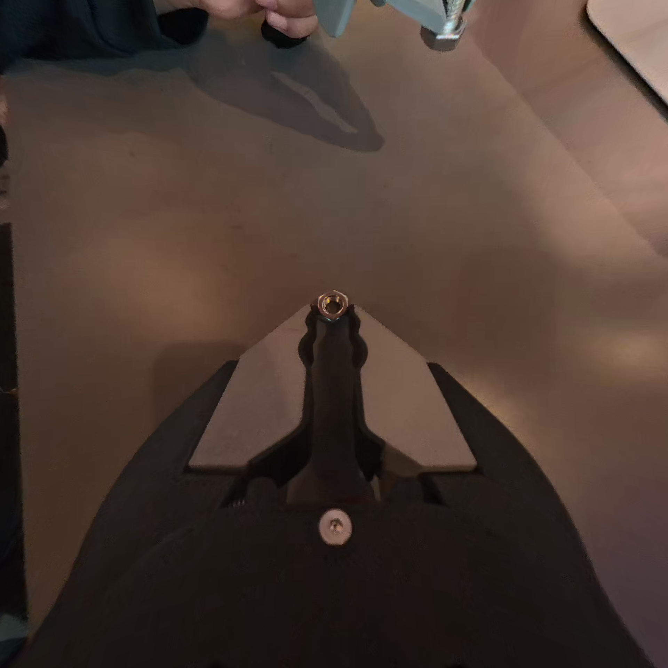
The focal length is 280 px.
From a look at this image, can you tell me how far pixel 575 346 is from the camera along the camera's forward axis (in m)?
0.152

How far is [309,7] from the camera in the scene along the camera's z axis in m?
0.168

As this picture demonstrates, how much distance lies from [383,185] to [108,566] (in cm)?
19.9

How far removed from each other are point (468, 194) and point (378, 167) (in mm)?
59

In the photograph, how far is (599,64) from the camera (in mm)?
198

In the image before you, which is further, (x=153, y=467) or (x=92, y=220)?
(x=92, y=220)

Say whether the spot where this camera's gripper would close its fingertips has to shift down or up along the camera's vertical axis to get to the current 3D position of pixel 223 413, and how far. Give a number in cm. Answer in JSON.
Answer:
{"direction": "down", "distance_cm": 3.6}

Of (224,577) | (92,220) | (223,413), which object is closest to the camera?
(224,577)

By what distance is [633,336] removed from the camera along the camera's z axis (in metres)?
0.152

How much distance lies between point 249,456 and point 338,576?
3.1 cm

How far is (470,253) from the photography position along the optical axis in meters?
0.166

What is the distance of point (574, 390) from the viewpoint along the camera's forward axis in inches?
5.75

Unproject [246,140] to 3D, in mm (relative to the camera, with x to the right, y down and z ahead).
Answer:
(-59, -130, 188)

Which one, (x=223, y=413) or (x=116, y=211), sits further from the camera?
(x=116, y=211)

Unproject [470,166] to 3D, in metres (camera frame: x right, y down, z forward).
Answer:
(0.088, -0.108, 0.180)

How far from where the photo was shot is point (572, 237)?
0.548 feet

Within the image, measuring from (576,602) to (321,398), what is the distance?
0.369 ft

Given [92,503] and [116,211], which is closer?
[92,503]

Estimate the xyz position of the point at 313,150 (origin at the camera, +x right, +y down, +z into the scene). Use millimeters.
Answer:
(-14, -121, 185)

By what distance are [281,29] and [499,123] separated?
0.157m

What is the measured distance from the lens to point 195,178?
0.181m

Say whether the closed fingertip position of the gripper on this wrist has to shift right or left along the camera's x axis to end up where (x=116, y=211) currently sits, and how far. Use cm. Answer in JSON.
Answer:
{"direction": "left", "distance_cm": 13.6}

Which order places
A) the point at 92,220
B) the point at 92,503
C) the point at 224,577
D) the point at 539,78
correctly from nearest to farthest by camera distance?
the point at 224,577, the point at 92,503, the point at 92,220, the point at 539,78

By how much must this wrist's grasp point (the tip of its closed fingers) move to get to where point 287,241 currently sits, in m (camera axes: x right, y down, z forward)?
(-0.028, -0.042, 0.017)

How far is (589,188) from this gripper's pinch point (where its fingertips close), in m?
0.179

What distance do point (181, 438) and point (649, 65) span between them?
13.84 inches

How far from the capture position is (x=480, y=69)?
0.199m
